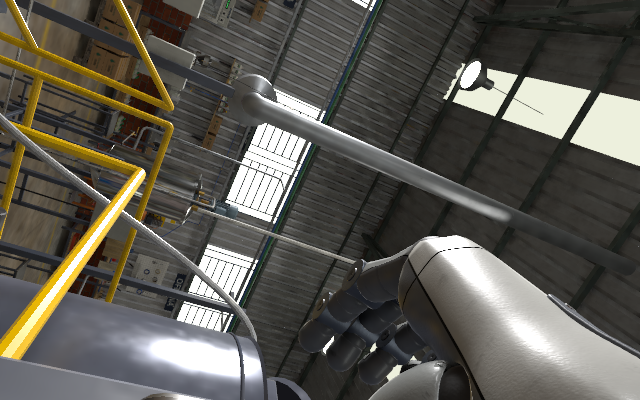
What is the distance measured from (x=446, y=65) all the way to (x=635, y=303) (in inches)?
210.38

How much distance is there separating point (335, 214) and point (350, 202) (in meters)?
0.411

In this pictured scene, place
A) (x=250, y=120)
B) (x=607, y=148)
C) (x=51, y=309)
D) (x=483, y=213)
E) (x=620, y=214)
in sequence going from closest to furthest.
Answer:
(x=51, y=309) < (x=250, y=120) < (x=483, y=213) < (x=620, y=214) < (x=607, y=148)

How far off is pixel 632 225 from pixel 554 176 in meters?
1.302

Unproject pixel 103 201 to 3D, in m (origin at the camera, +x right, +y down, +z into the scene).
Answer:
(-0.476, 0.003, 0.933)

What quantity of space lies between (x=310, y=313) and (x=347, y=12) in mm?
6432

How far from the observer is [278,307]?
31.664 feet

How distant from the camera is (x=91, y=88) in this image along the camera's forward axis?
19.783 feet

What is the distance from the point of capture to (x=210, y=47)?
750.6 centimetres

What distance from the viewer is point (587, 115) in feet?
19.447

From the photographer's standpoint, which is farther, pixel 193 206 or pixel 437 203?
pixel 437 203

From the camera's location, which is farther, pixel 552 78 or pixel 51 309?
pixel 552 78

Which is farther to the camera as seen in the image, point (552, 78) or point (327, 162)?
point (327, 162)

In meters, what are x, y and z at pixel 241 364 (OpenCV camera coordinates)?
(-0.147, 0.309, 0.797)

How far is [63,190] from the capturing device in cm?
658.6

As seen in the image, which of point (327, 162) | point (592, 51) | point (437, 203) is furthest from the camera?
point (327, 162)

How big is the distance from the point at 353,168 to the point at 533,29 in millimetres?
3984

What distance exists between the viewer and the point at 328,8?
7608 millimetres

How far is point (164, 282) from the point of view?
894.2cm

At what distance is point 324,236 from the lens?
9.228 metres

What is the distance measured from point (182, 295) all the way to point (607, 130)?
18.549 feet

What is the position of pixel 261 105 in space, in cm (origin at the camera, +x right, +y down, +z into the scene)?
(-45.5, -73.4, 329.7)

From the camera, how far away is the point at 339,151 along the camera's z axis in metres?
3.549
